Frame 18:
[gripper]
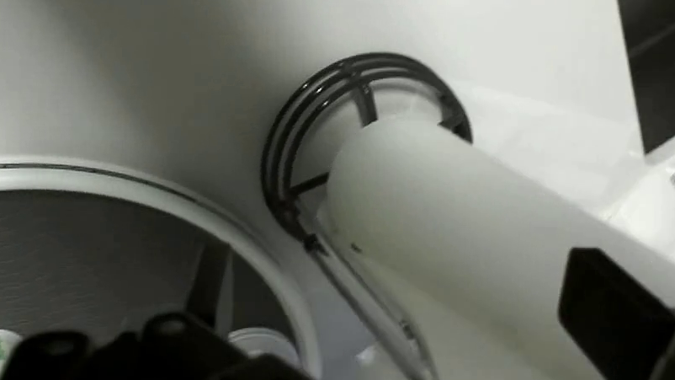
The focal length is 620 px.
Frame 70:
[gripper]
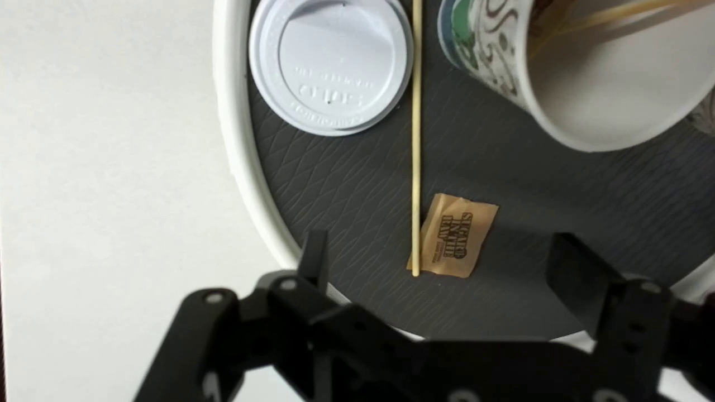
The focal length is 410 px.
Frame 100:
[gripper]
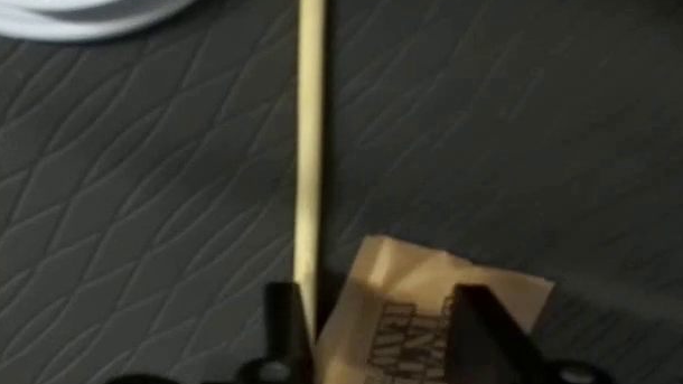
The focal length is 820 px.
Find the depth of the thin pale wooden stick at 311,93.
about 17.2 cm

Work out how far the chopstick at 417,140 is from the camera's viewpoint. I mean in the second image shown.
about 25.7 cm

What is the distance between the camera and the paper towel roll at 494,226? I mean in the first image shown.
about 30.8 cm

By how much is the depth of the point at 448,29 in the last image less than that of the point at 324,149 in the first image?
28.3 cm

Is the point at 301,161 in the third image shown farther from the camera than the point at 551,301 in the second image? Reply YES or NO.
NO

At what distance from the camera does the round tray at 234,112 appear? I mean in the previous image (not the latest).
about 23.1 cm

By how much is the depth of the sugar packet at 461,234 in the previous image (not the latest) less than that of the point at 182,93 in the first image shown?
11.5 cm

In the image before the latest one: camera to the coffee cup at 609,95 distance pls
about 17.3 cm

